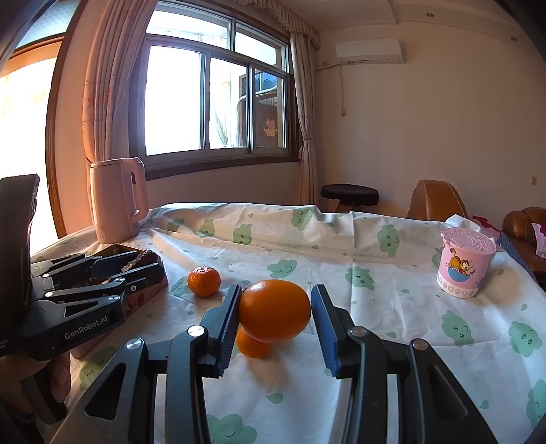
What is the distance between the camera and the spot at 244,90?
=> Roughly 1.73 meters from the viewpoint.
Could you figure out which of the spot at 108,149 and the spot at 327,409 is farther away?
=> The spot at 108,149 sits farther back.
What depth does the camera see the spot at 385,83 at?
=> It's 1.79 meters away.
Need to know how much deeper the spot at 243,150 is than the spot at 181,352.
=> My estimate is 1.79 meters.
